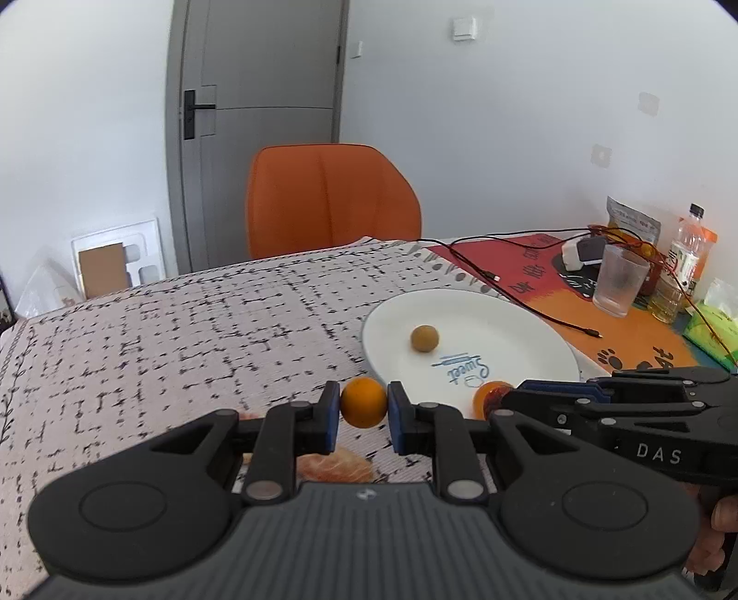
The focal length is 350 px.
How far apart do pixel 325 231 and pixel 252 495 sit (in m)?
0.804

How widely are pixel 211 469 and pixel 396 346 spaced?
0.864ft

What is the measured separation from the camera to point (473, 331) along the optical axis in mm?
361

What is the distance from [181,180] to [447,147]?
3.808ft

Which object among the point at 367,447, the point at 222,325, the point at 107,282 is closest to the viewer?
the point at 367,447

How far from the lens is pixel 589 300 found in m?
0.495

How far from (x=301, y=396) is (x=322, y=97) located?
5.568 feet

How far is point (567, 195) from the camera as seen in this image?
767 mm

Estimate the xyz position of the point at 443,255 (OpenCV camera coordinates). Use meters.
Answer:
(0.134, -0.090, 0.582)

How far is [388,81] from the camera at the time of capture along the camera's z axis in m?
1.234

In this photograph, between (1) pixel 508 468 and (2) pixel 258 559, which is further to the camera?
(1) pixel 508 468

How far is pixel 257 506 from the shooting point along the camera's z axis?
0.177 feet

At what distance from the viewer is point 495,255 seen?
62.8cm

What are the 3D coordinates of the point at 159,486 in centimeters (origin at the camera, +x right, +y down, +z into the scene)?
(-4.1, 3.6, 5.3)

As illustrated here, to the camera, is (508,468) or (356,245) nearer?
(508,468)

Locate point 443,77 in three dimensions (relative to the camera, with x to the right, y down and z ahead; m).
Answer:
(0.275, -0.815, 0.995)

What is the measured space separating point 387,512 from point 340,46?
1948 millimetres

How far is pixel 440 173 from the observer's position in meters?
1.151

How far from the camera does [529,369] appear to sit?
311mm

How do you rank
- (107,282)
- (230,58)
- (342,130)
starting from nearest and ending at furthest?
(230,58) → (107,282) → (342,130)

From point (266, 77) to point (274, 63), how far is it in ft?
0.265

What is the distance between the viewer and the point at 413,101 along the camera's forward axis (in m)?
1.154

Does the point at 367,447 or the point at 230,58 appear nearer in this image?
the point at 367,447
